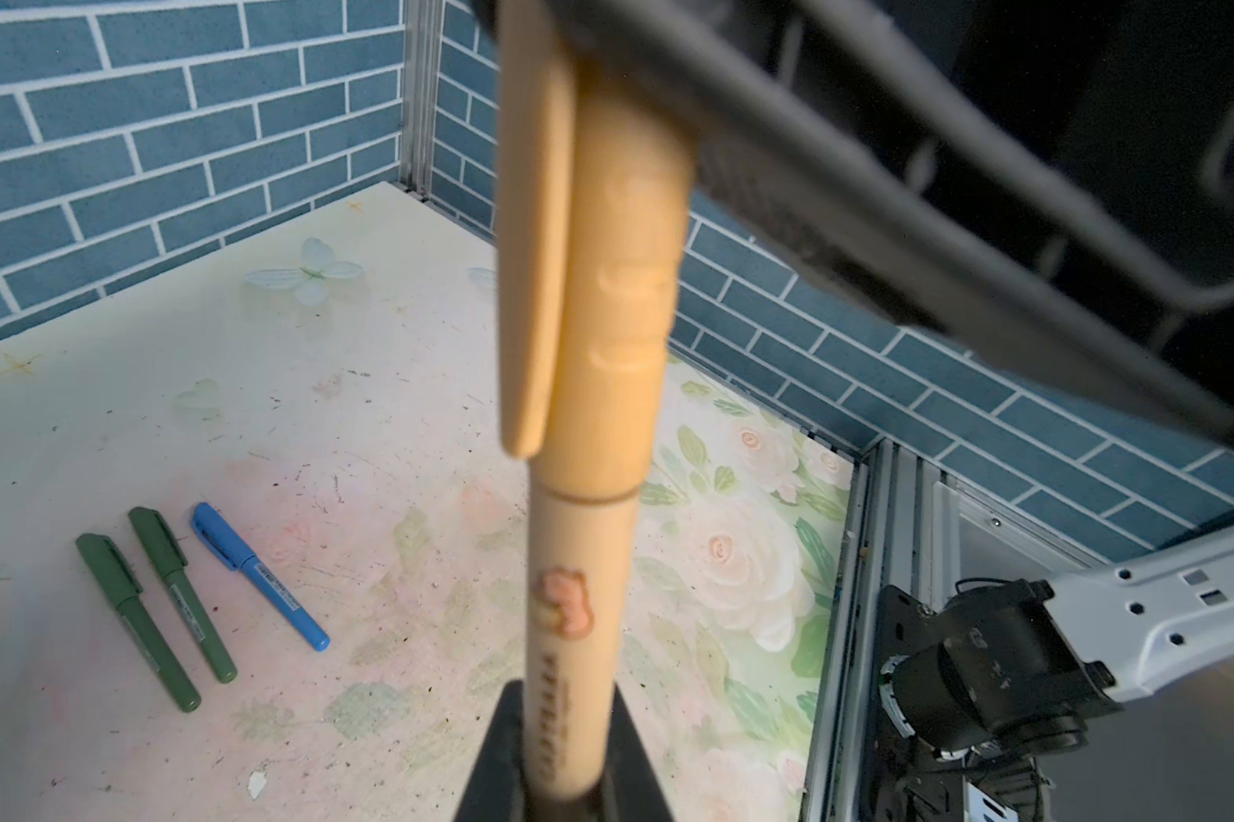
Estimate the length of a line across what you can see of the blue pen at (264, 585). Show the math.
Actual span ≈ 13.7 cm
Edge pixels: (193, 509), (323, 649)
Apparent span = √((323 - 193)² + (649 - 509)²) = 191 px
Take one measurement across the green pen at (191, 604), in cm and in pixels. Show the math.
Actual span ≈ 13.7 cm
Edge pixels: (140, 507), (230, 679)
Apparent span = √((230 - 140)² + (679 - 507)²) = 194 px
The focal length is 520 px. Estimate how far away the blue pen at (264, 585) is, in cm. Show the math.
Depth = focal length × actual span / apparent span = 520 × 13.7 / 191 = 37.3 cm
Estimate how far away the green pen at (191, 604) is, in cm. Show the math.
Depth = focal length × actual span / apparent span = 520 × 13.7 / 194 = 36.7 cm
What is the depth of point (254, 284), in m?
0.547
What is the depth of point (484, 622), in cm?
39.3
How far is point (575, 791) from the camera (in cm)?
7.1
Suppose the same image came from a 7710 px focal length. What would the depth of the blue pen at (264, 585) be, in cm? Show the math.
Depth = focal length × actual span / apparent span = 7710 × 13.7 / 191 = 553.0 cm
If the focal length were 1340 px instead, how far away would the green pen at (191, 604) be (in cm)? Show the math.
Depth = focal length × actual span / apparent span = 1340 × 13.7 / 194 = 94.6 cm
